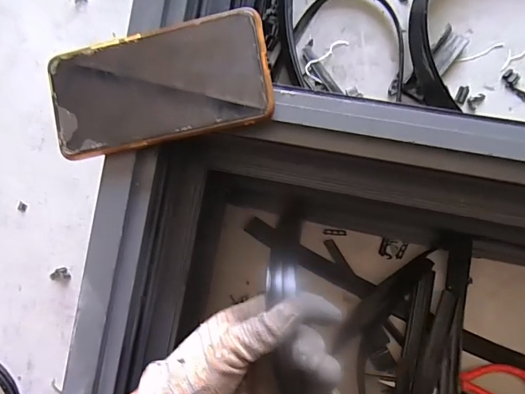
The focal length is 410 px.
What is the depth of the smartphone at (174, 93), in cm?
28.1
